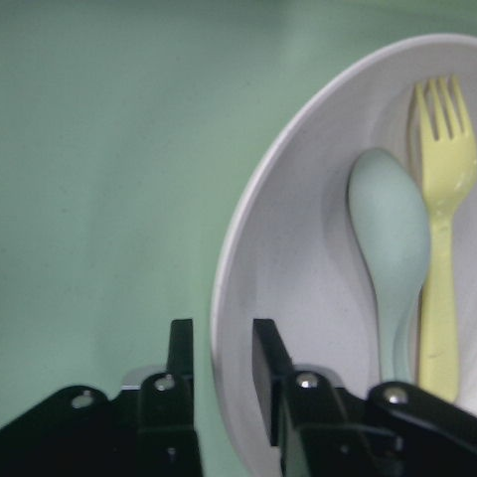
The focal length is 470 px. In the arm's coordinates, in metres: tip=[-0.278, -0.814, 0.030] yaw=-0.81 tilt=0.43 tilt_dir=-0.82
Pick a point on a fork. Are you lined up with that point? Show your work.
Fork: pixel (447, 139)
Spot straight below the gripper: (225, 349)
Offset right in the picture ~ 0.097 m
Offset up in the picture ~ 0.068 m
Picture right, in the arm's axes = (cos(yaw), sin(yaw)) = (cos(-0.81), sin(-0.81)) = (0.689, -0.724)
Picture up, in the arm's axes = (-sin(yaw), cos(yaw)) = (0.724, 0.689)
Move = offset right * picture right + offset up * picture up = 0.097 * (0.689, -0.724) + 0.068 * (0.724, 0.689) = (0.116, -0.023) m
Goal = tip + move = (-0.278, -0.814) + (0.116, -0.023) = (-0.162, -0.837) m
Distance to move = sqrt(0.116**2 + (-0.023)**2) = 0.118 m
Lined up (within 0.02 m)? 0.118 >= 0.02, so no
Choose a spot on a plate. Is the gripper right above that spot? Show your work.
Plate: pixel (290, 268)
Spot straight below the gripper: (225, 349)
Offset right in the picture ~ 0.030 m
Offset up in the picture ~ 0.023 m
Picture right, in the arm's axes = (cos(yaw), sin(yaw)) = (cos(-0.81), sin(-0.81)) = (0.689, -0.724)
Picture up, in the arm's axes = (-sin(yaw), cos(yaw)) = (0.724, 0.689)
Move = offset right * picture right + offset up * picture up = 0.030 * (0.689, -0.724) + 0.023 * (0.724, 0.689) = (0.037, -0.006) m
Goal = tip + move = (-0.278, -0.814) + (0.037, -0.006) = (-0.241, -0.820) m
Distance to move = sqrt(0.037**2 + (-0.006)**2) = 0.037 m
Lined up (within 0.02 m)? 0.037 >= 0.02, so no
